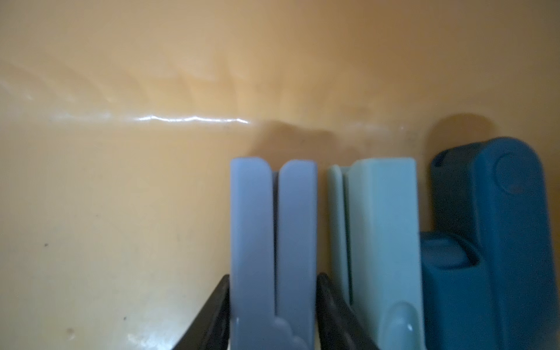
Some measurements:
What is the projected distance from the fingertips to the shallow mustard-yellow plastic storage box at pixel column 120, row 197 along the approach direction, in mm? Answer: 18 millimeters.
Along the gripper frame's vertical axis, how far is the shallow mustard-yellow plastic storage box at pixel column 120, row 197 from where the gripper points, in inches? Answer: 1.4 inches up.
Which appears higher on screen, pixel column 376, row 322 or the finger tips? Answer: The finger tips.
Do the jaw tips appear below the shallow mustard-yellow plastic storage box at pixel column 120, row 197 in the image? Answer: Yes.
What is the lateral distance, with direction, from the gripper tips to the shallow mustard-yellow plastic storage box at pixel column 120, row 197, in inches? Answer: 3.0 inches left.
